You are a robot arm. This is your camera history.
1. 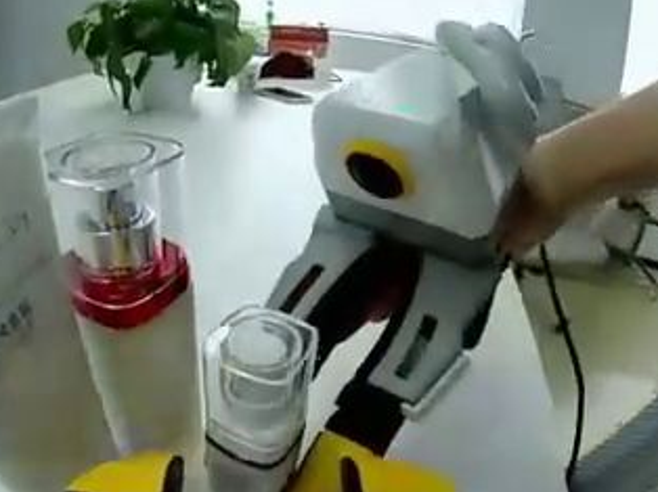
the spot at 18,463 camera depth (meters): 0.08
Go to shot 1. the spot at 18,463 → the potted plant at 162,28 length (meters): 0.81
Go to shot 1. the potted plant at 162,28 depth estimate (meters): 0.71
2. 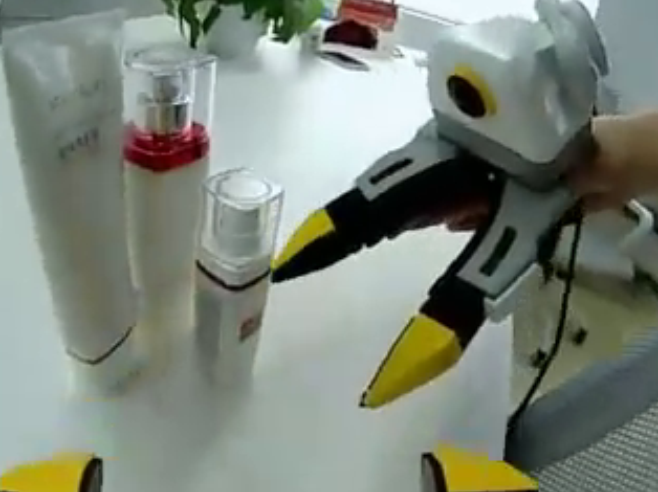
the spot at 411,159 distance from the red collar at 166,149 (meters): 0.13
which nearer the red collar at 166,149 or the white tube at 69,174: white tube
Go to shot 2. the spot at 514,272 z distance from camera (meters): 0.18
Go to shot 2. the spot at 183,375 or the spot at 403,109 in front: spot at 183,375
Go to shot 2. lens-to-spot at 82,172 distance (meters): 0.14
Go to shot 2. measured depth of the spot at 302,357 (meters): 0.27
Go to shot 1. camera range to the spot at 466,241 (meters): 0.16
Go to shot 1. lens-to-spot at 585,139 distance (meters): 0.20
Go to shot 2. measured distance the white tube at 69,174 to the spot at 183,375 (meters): 0.14
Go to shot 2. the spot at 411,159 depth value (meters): 0.24
